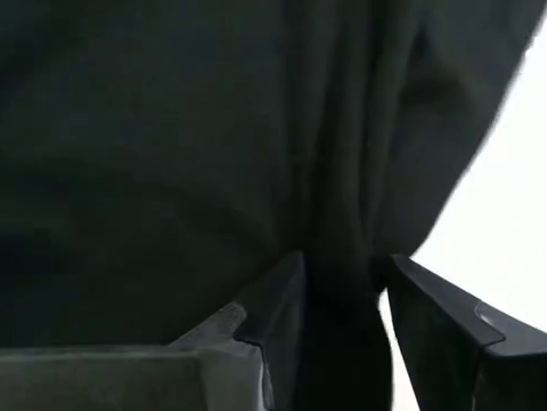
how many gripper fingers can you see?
two
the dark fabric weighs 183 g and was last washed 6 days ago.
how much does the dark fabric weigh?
the dark fabric weighs 183 g.
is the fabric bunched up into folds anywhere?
yes, it is
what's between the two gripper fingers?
a fold of dark cloth
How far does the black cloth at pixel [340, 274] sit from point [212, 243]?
About 4.0 centimetres apart.
